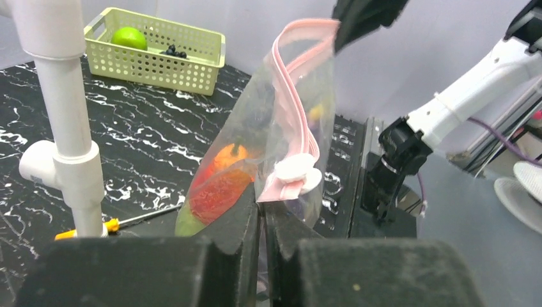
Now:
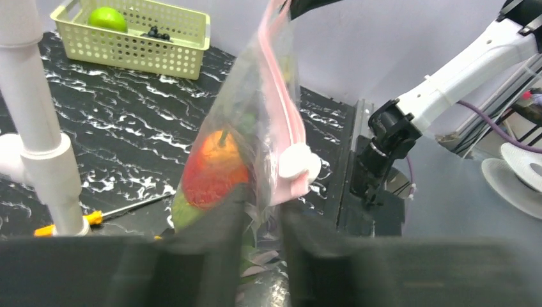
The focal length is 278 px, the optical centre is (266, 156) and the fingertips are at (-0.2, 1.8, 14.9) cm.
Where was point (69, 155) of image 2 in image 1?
[97, 161]
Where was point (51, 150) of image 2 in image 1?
[82, 155]
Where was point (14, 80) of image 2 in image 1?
[57, 89]
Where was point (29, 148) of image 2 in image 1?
[62, 153]
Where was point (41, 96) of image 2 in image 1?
[78, 105]
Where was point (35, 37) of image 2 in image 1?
[80, 51]
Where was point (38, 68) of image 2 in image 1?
[78, 78]
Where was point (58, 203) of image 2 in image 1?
[82, 207]
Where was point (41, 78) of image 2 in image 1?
[80, 88]
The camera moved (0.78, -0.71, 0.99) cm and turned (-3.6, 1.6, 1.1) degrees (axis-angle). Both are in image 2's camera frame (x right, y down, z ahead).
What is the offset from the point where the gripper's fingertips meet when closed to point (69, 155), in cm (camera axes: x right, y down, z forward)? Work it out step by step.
In image 1: (97, 161)
Lens distortion: small, but the shift is too small to rely on once the turn is undone
Estimated depth: about 22.5 cm
Right of the camera: about -16.2 cm
Down from the camera: about 0.0 cm
Offset = (right, down, depth) - fingertips = (-16.2, 0.0, 22.5) - (-0.2, 1.8, 14.9) = (-16.0, -1.8, 7.6) cm
Between the fingers? no
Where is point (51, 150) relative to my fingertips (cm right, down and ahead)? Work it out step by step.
In image 1: (82, 155)
Lens distortion: small, but the shift is too small to rely on once the turn is undone
Estimated depth: about 21.0 cm
Right of the camera: about -16.5 cm
Down from the camera: about -0.4 cm
Offset = (right, down, depth) - fingertips = (-16.5, -0.4, 21.0) - (-0.2, 1.8, 14.9) = (-16.3, -2.2, 6.1) cm
Between the fingers? no
